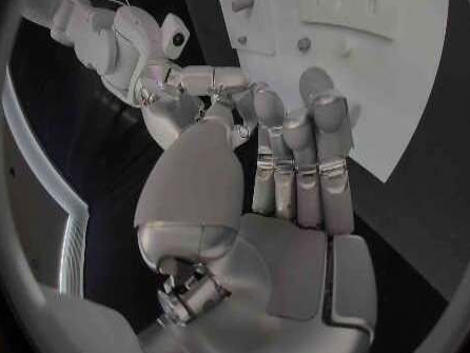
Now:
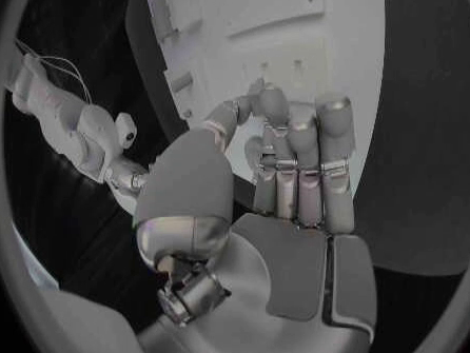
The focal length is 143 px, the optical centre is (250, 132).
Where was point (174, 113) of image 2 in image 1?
[226, 40]
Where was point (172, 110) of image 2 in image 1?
[224, 37]
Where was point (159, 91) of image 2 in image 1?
[210, 21]
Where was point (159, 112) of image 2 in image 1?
[206, 44]
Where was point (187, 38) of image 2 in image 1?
out of view
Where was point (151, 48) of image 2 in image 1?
out of view
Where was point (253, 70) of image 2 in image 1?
out of view
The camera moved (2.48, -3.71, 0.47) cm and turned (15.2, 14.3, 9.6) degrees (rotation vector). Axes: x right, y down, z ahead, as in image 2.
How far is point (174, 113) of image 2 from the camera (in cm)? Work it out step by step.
Match in image 1: (226, 40)
Lens distortion: too large to triangulate
Depth ≈ 38.9 cm
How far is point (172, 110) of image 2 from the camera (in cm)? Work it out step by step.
Match in image 1: (224, 37)
Lens distortion: too large to triangulate
Depth ≈ 39.2 cm
